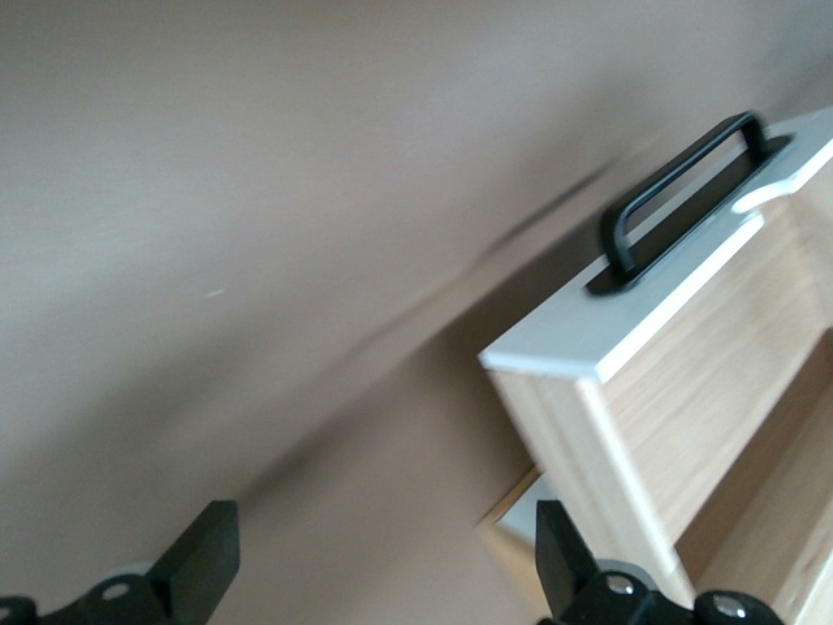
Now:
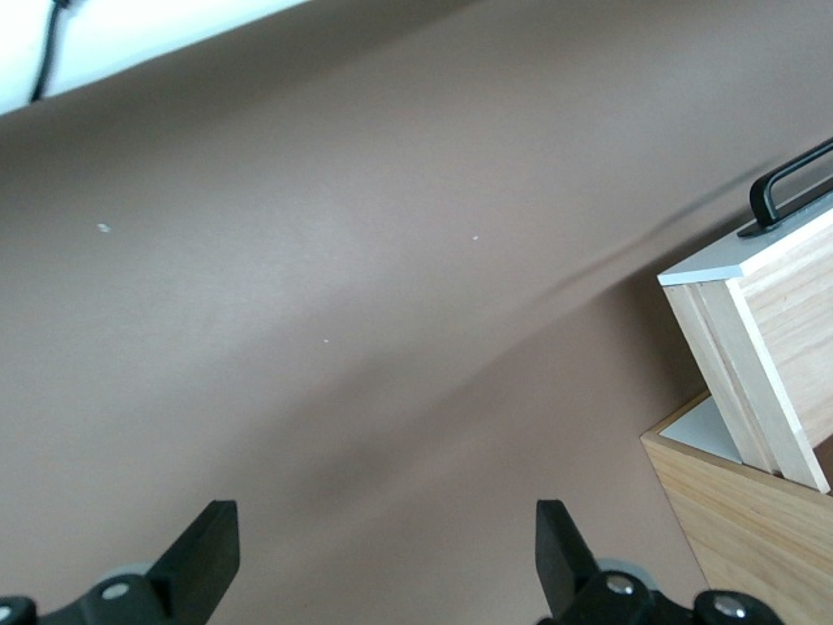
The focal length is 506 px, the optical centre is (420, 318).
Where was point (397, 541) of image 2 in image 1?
out of view
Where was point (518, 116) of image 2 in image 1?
[272, 99]
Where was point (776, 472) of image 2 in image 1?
hidden
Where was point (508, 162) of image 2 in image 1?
[260, 171]
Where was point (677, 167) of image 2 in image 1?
[503, 175]
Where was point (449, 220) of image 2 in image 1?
[162, 270]
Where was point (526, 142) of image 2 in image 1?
[288, 140]
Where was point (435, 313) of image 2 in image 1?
[149, 423]
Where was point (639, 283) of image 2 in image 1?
[464, 332]
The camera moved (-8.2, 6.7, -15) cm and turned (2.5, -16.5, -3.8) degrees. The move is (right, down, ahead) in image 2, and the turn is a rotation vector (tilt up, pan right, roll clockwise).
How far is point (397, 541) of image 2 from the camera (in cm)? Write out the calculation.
In image 1: out of view, so can't triangulate
Depth ≈ 45.3 cm
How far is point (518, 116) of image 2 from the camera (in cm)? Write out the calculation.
In image 1: (272, 99)
Lens distortion: small
Corrected for the turn = (272, 99) rotated by (-2.5, 16.5, 3.8) degrees = (436, 128)
Shift in x = 436 − 518 = -82 px
Pixels from centre = 436 − 420 = 16 px
Depth = (focal length × move right − pixels from centre × move ahead) / shift = (506 × (-8.2) − 16 × (-15)) / (-82) = (-4149.2 − (-240)) / (-82) = -3909.2 / (-82) = 47.7 cm
